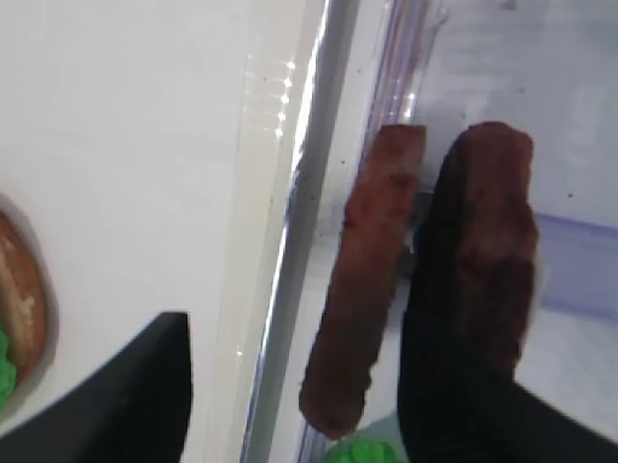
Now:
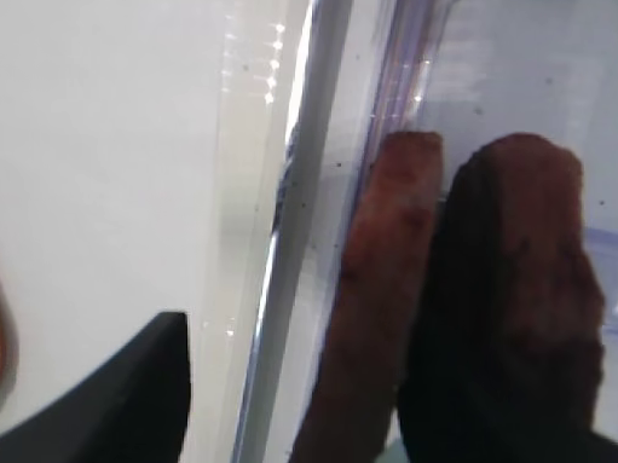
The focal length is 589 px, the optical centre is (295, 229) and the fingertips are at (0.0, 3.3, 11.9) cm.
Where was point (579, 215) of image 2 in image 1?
[527, 178]
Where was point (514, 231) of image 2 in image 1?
[474, 185]
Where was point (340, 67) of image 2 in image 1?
[344, 79]
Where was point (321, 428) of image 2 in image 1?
[327, 344]
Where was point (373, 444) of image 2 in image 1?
[368, 355]
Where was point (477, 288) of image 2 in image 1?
[452, 240]
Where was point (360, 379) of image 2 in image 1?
[359, 300]
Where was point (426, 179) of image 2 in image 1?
[411, 154]
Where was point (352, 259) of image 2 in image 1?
[352, 211]
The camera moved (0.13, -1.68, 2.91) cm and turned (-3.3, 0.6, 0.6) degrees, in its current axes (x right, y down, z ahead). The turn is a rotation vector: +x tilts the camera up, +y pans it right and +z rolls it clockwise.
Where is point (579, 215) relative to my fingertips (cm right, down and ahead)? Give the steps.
In image 1: (527, 178)
Lens distortion: small
With the camera's turn undone = (527, 178) rotated by (3.3, -0.6, -0.6) degrees = (521, 141)
Shift in y = 141 - 215 = -74 px
Pixels from centre = 141 - 229 = -88 px
Depth = (focal length * move down - pixels from centre * move ahead) / shift = (589 * (-1.68) - (-88) * 2.91) / (-74) = (-989.52 - (-256.08)) / (-74) = -733.44 / (-74) = 9.9 cm
Right of the camera = (x - centre x) * depth / focal length = (579 - 295) * 9.9 / 589 = 4.8 cm
Down from the camera = (y - centre y) * depth / focal length = (215 - 229) * 9.9 / 589 = -0.2 cm
From the fingertips = (right, down, depth) - fingertips = (4.8, -0.2, 9.9) - (0.0, 3.3, 11.9) = (4.8, -3.5, -2.0) cm
Between the fingers? no
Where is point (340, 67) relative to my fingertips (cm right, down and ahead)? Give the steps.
In image 1: (344, 79)
Lens distortion: small
With the camera's turn undone = (344, 79) rotated by (3.3, -0.6, -0.6) degrees = (337, 42)
Shift in y = 42 - 67 = -25 px
Pixels from centre = 42 - 229 = -187 px
Depth = (focal length * move down - pixels from centre * move ahead) / shift = (589 * (-1.68) - (-187) * 2.91) / (-25) = (-989.52 - (-544.17)) / (-25) = -445.35 / (-25) = 17.8 cm
Right of the camera = (x - centre x) * depth / focal length = (340 - 295) * 17.8 / 589 = 1.4 cm
Down from the camera = (y - centre y) * depth / focal length = (67 - 229) * 17.8 / 589 = -4.9 cm
From the fingertips = (right, down, depth) - fingertips = (1.4, -4.9, 17.8) - (0.0, 3.3, 11.9) = (1.4, -8.2, 5.9) cm
Between the fingers? no
